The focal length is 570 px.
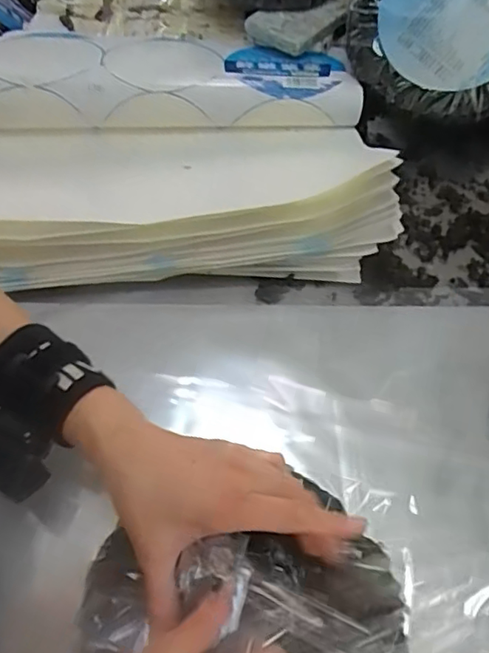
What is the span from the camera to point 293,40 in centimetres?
65.0

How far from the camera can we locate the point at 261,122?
616 millimetres

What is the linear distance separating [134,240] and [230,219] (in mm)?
87

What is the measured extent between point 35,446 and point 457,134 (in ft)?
1.737

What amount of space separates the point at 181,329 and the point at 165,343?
0.019 meters

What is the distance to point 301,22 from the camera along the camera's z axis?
658 millimetres

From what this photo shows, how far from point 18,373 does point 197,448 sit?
130mm

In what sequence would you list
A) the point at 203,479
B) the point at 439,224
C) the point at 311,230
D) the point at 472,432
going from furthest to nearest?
the point at 439,224, the point at 311,230, the point at 472,432, the point at 203,479

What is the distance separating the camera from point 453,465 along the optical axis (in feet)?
1.467

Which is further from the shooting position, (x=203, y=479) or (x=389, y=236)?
(x=389, y=236)

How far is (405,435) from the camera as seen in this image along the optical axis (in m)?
0.461

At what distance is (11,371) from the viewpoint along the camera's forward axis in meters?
0.375

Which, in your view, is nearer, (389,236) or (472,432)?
(472,432)

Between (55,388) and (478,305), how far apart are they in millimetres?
383

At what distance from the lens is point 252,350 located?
50.8 cm

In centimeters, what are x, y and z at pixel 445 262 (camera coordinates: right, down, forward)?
(19.7, -6.3, 57.0)

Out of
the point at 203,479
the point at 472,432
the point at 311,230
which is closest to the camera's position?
the point at 203,479

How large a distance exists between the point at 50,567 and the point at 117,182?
375 mm

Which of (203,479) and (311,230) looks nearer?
(203,479)

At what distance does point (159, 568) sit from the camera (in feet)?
1.126

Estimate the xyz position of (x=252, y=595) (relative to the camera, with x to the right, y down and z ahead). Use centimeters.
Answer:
(0.4, 15.1, 32.3)

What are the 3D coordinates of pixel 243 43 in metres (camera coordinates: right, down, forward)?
(-0.002, -0.336, 0.670)

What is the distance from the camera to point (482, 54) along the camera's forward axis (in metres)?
0.581
